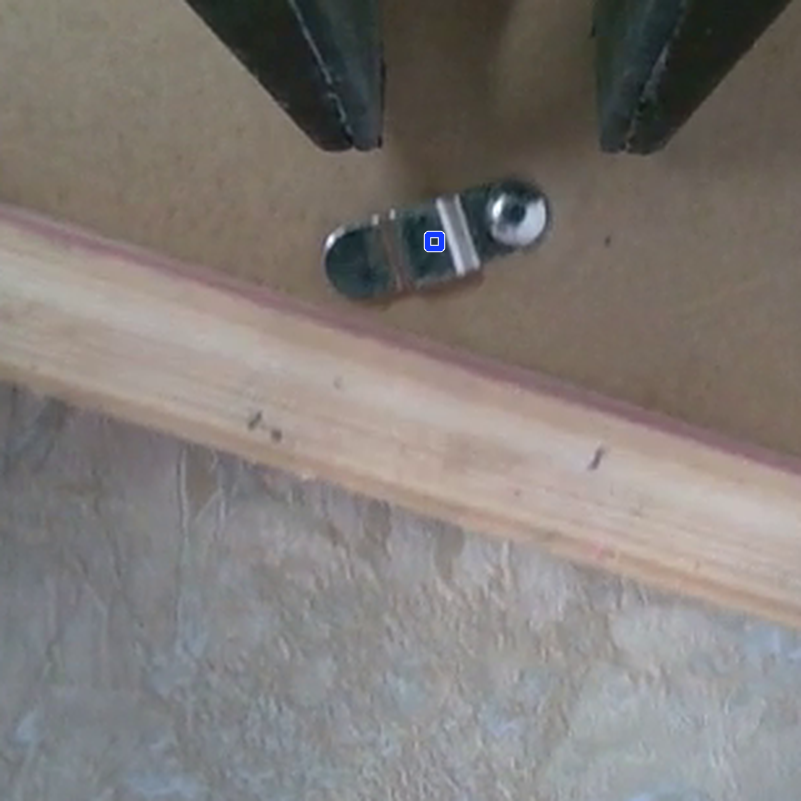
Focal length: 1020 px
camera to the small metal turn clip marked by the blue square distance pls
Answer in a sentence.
The small metal turn clip marked by the blue square sits 4.1 inches from the camera.
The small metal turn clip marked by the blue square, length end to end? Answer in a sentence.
Physically, the small metal turn clip marked by the blue square is about 0.9 inches in length.
